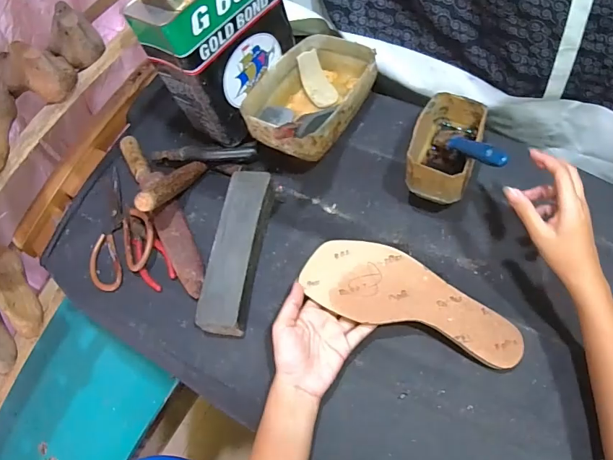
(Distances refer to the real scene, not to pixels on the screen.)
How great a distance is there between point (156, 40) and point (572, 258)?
0.496 m

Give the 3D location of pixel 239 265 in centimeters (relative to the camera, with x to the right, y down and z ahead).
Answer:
(-7.5, 3.8, 49.3)

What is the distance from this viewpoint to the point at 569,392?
38.7 cm

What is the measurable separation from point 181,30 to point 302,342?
35.6 centimetres

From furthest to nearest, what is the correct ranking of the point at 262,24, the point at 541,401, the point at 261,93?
1. the point at 261,93
2. the point at 262,24
3. the point at 541,401

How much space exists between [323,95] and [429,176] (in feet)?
0.738

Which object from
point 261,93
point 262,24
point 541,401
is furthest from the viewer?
point 261,93

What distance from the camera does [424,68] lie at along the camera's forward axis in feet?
2.358

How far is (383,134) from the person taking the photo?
586 mm

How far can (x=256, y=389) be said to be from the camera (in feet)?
1.483

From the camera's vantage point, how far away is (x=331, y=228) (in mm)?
556

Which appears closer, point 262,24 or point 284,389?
point 284,389

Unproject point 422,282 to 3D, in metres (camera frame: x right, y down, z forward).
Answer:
(0.117, 0.053, 0.439)

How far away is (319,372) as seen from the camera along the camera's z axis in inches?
16.44

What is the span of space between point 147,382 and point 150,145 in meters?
0.417

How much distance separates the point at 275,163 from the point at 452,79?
336mm

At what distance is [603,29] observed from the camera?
0.479 metres

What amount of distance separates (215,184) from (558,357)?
1.582ft

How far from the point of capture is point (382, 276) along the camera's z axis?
1.463ft

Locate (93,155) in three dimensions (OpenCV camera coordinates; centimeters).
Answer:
(-36.0, -12.9, 68.0)

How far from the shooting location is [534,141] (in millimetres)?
738

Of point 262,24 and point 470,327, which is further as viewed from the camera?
point 262,24
